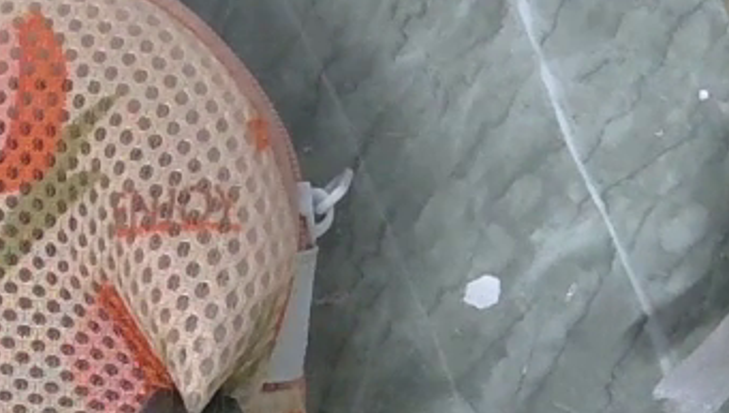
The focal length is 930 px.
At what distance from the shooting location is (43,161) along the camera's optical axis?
0.473 ft

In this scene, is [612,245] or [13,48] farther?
[612,245]

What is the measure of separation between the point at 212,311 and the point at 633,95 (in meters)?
0.098

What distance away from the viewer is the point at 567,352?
19.0 centimetres

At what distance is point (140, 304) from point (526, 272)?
0.084 meters

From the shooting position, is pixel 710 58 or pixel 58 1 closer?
pixel 58 1

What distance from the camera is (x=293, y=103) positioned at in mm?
190

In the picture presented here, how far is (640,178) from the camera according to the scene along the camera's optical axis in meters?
0.189

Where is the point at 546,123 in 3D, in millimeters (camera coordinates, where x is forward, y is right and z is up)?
(189, 35, 16)

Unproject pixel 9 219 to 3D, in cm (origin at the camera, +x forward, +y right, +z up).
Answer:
(14.3, -5.7, -0.2)

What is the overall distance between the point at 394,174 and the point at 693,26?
2.44 inches

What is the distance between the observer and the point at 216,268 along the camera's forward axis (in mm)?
135

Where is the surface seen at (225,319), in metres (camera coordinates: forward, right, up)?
(0.134, -0.021, -0.017)

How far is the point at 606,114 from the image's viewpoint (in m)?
0.188

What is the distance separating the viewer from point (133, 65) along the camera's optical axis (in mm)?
148

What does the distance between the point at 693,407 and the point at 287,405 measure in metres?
0.084

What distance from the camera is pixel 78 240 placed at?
144 mm

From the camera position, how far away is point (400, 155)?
0.622ft

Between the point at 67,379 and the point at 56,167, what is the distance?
0.035m

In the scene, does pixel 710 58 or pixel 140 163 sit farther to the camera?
pixel 710 58
